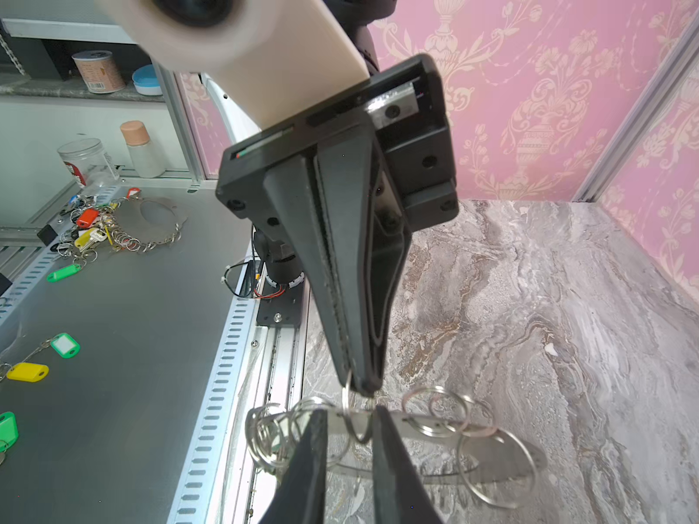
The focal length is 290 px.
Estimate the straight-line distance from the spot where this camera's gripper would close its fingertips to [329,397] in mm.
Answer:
337

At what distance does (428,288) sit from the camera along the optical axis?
1.770ft

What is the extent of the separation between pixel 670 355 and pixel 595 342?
4.54 inches

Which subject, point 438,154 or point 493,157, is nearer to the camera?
point 438,154

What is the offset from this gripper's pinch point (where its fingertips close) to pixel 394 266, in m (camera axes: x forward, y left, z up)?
(0.039, -0.022, 0.046)

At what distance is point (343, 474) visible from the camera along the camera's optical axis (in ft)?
1.15

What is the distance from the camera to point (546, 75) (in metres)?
0.61

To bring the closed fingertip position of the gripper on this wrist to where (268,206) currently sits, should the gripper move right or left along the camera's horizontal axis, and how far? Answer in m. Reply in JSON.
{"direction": "left", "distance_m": 0.035}

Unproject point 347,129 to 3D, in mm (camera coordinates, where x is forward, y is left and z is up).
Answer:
(109, 1, 46)

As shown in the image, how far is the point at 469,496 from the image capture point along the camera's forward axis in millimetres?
345

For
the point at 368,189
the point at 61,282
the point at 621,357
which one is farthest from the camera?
the point at 61,282

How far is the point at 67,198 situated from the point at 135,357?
473mm

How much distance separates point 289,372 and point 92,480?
23.7cm

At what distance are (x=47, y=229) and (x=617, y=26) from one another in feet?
3.79

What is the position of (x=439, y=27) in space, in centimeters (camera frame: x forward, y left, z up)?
(55.6, -17.2, 42.1)

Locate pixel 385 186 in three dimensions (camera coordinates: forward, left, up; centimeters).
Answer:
(12.0, -1.5, 2.9)

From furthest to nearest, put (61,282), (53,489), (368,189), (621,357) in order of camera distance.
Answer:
(61,282) > (621,357) > (53,489) > (368,189)

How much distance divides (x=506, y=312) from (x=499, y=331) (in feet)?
0.14

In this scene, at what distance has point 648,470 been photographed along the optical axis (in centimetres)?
37.1

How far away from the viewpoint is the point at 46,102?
0.67m

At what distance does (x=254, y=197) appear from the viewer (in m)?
0.13

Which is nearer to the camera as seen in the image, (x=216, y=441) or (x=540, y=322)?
(x=216, y=441)

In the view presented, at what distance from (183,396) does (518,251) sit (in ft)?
2.12

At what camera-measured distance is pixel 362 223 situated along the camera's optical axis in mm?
99

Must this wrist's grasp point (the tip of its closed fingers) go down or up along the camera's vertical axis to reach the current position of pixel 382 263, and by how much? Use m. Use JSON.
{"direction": "up", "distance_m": 0.048}

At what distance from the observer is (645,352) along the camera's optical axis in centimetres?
47.7

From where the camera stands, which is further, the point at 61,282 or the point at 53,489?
the point at 61,282
